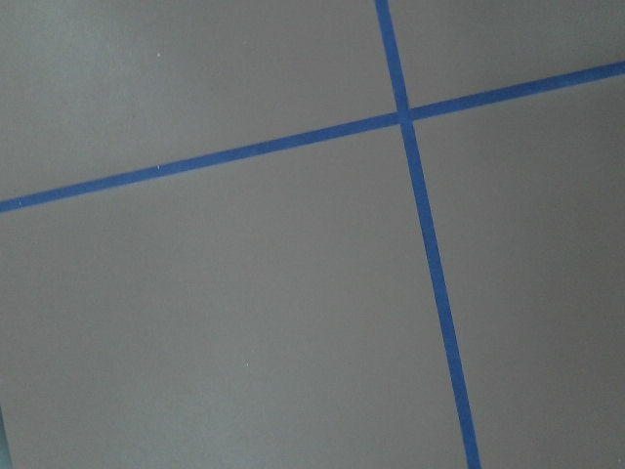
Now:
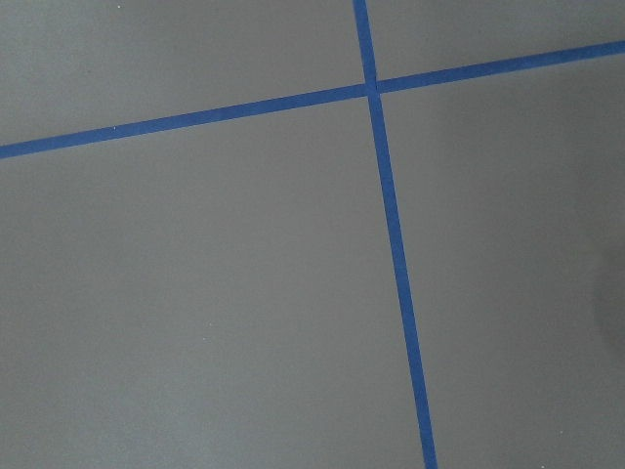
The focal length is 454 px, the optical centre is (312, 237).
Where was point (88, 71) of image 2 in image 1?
[133, 116]
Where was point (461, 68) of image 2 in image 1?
[495, 91]
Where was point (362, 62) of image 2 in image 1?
[394, 90]
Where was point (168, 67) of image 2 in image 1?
[206, 108]
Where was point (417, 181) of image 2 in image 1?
[454, 206]
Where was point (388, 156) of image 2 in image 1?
[423, 183]
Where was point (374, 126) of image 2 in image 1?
[408, 153]
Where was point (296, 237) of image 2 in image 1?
[334, 267]
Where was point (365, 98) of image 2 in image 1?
[398, 126]
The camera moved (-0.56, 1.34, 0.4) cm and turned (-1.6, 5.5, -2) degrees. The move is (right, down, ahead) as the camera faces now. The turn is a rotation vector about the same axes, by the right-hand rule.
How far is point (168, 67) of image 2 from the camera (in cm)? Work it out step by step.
Same point in image 1: (206, 108)
Lens distortion: small
Without the rotation = (206, 108) rotated by (1.6, -5.5, 2) degrees = (163, 86)
Parallax in y = 86 - 67 = 19 px
Pixels from centre = 86 - 237 = -151 px
Depth = (focal length × move down - pixels from centre × move ahead) / parallax = (454 × 1.34 - (-151) × 0.4) / 19 = (608.36 - (-60.4)) / 19 = 668.76 / 19 = 35.2 cm
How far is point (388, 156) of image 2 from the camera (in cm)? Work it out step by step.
Same point in image 1: (423, 183)
Lens distortion: small
Without the rotation = (423, 183) rotated by (1.6, -5.5, 2) degrees = (380, 174)
Parallax in y = 174 - 156 = 18 px
Pixels from centre = 174 - 237 = -63 px
Depth = (focal length × move down - pixels from centre × move ahead) / parallax = (454 × 1.34 - (-63) × 0.4) / 18 = (608.36 - (-25.2)) / 18 = 633.56 / 18 = 35.2 cm
